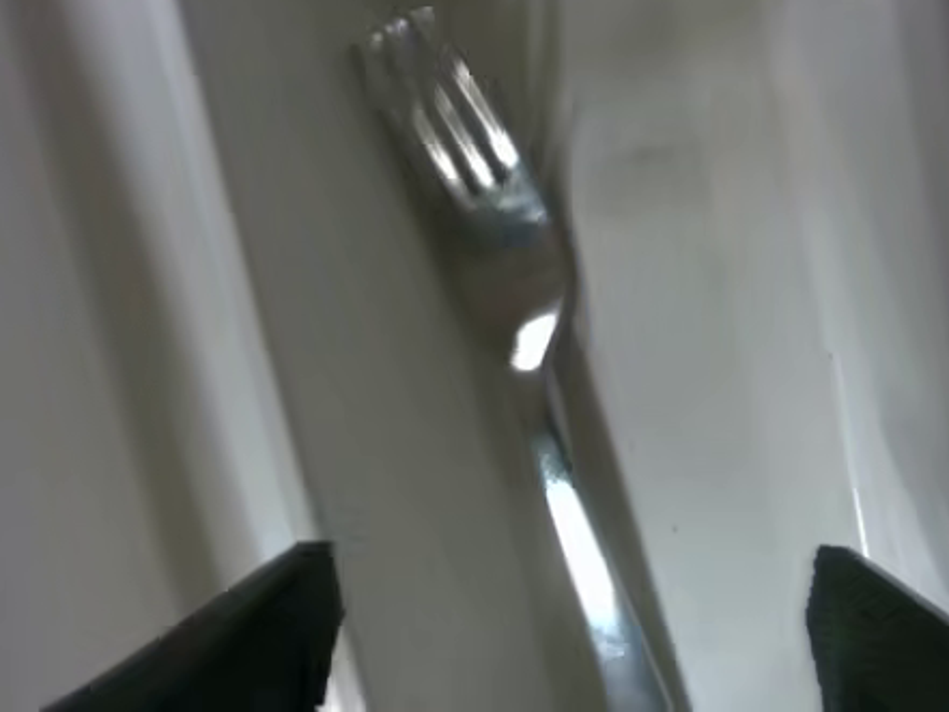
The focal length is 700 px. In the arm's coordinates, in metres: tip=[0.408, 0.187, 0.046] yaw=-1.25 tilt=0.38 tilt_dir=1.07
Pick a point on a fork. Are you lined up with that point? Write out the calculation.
Fork: pixel (483, 203)
Where the gripper would land: (633, 452)
Gap right in the image ≈ -0.030 m
Gap up in the image ≈ 0.051 m
Image right, in the arm's axes = (cos(yaw), sin(yaw)) = (cos(-1.25), sin(-1.25)) = (0.315, -0.949)
Image up, in the arm's axes = (-sin(yaw), cos(yaw)) = (0.949, 0.315)
Move = gap right × image right + gap up × image up = -0.030 × (0.315, -0.949) + 0.051 × (0.949, 0.315) = (0.039, 0.045) m
New position = tip + move = (0.408, 0.187) + (0.039, 0.045) = (0.447, 0.232) m
Distance to move = √(0.039² + 0.045²) = 0.060 m
Lined up (within 0.02 m)? 0.060 ≥ 0.02, so no
